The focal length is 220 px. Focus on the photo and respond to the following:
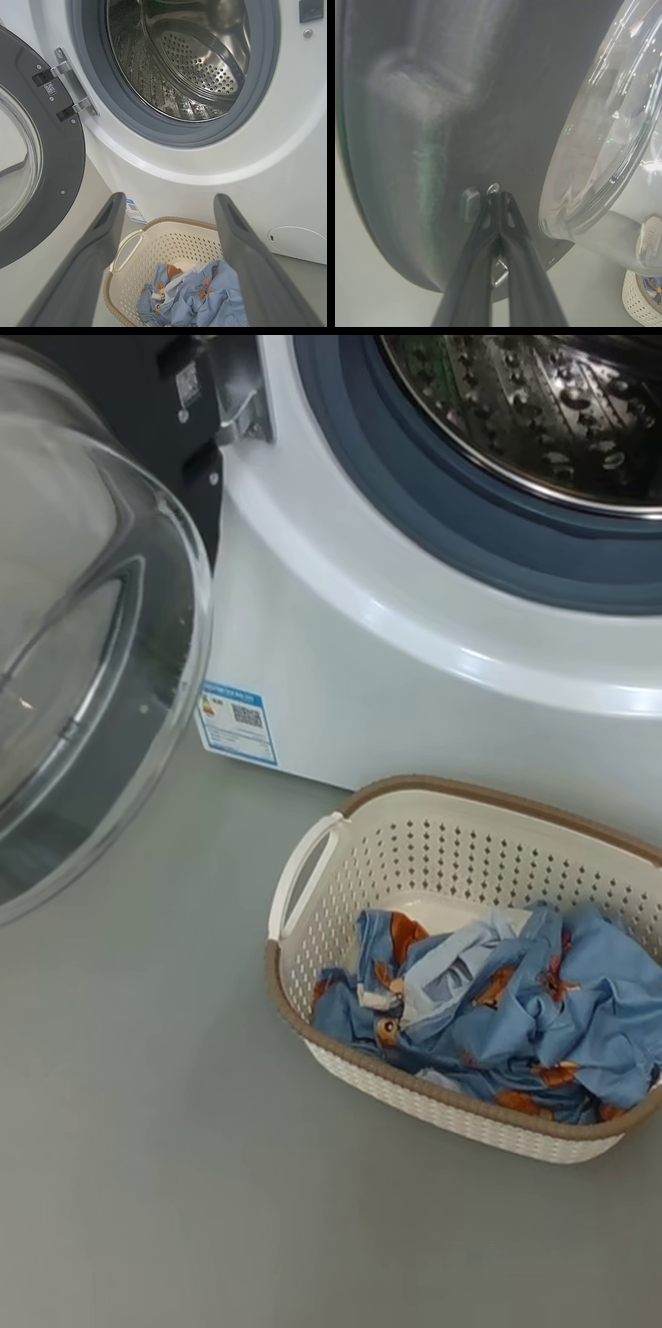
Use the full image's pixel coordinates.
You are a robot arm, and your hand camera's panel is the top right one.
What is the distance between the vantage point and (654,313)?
393mm

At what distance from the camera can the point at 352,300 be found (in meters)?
0.50

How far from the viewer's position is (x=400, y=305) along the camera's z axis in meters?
0.49

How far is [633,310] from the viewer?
0.45m

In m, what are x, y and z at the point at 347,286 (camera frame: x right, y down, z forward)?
(-0.362, 0.292, 0.518)

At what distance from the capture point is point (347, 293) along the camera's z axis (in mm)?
505

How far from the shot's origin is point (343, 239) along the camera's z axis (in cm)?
60.6

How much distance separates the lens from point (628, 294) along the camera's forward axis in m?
0.46

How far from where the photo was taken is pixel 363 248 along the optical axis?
1.956 ft

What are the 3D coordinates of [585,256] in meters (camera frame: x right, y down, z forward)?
(0.235, 0.255, 0.586)

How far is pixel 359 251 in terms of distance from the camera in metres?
0.59

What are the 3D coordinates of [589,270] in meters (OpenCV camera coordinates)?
(0.237, 0.280, 0.560)
